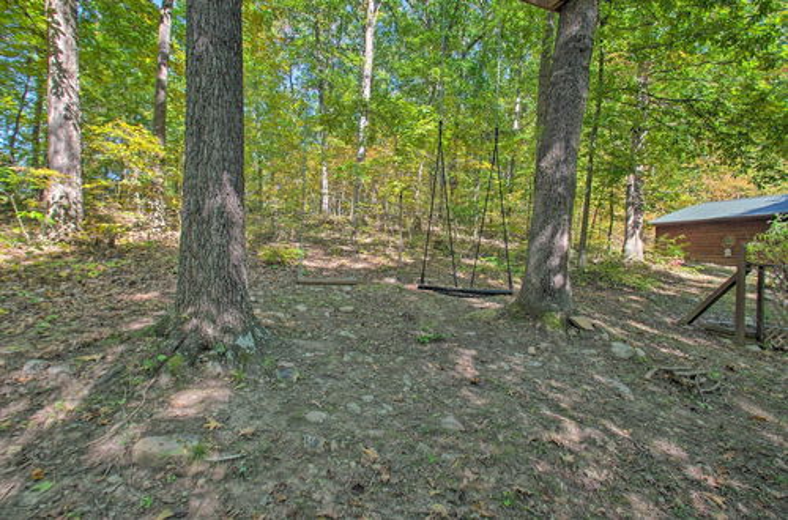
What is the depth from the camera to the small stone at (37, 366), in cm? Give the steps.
Edges: (22, 366), (48, 366)
Actual size across the view ~ 17.6 cm
Size in pixels = 48 - 22 = 26 px
Focal length ~ 330 px
Distance from the camera = focal length * actual size / size in pixels = 330 * 17.6 / 26 = 223.4 cm
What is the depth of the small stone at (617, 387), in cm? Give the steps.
Edges: (598, 375), (633, 399)
Actual size across the view ~ 36.8 cm
Size in pixels = sqrt((633 - 598)**2 + (399 - 375)**2) = 42 px
Distance from the camera = focal length * actual size / size in pixels = 330 * 36.8 / 42 = 289.1 cm
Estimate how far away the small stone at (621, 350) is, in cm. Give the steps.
Edges: (610, 346), (634, 355)
Actual size across the view ~ 26.7 cm
Size in pixels = sqrt((634 - 610)**2 + (355 - 346)**2) = 26 px
Distance from the camera = focal length * actual size / size in pixels = 330 * 26.7 / 26 = 338.9 cm
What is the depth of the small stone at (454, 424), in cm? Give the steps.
Edges: (440, 421), (464, 427)
Actual size across the view ~ 16.3 cm
Size in pixels = sqrt((464 - 440)**2 + (427 - 421)**2) = 25 px
Distance from the camera = focal length * actual size / size in pixels = 330 * 16.3 / 25 = 215.2 cm
